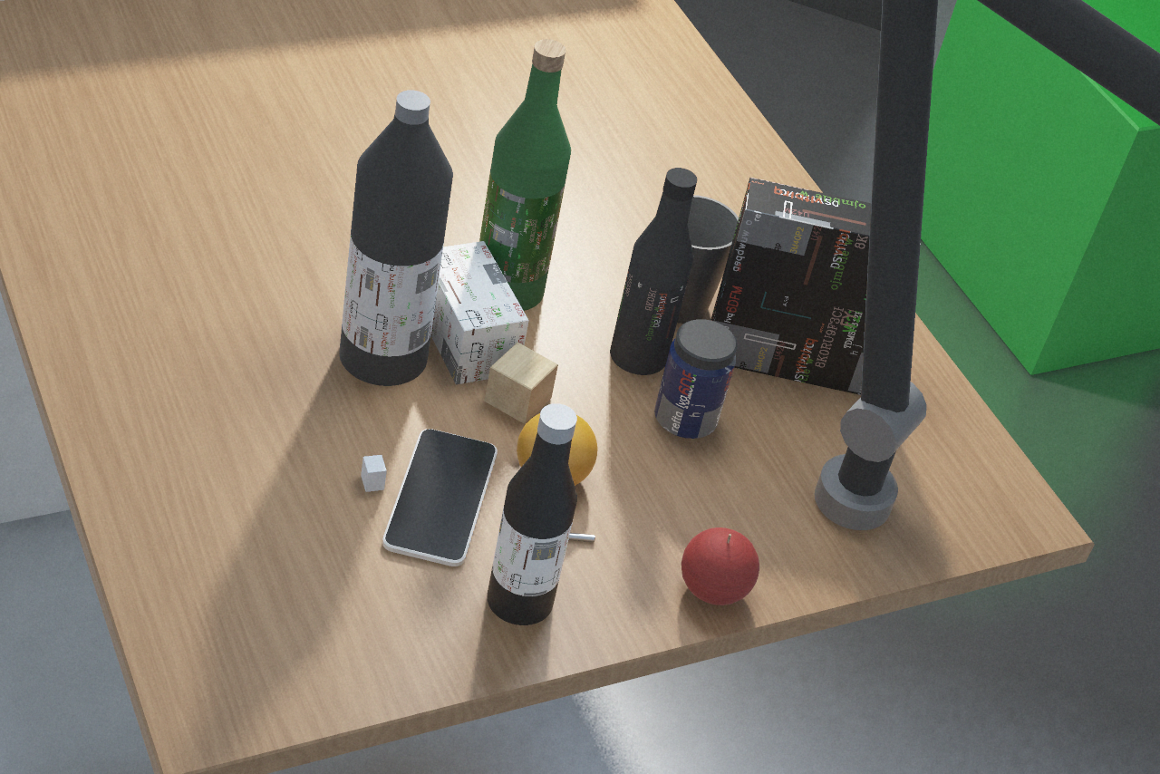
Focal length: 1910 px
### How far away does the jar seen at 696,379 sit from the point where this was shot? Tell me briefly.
About 1.82 m.

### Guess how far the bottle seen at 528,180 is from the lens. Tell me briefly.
1.86 m, roughly.

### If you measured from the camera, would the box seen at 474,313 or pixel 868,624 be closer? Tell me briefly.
the box seen at 474,313

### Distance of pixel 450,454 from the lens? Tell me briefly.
Maybe 1.81 m.

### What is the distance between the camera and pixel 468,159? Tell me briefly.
I'd estimate 2.15 m.

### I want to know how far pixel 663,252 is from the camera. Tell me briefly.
Estimated at 1.84 m.

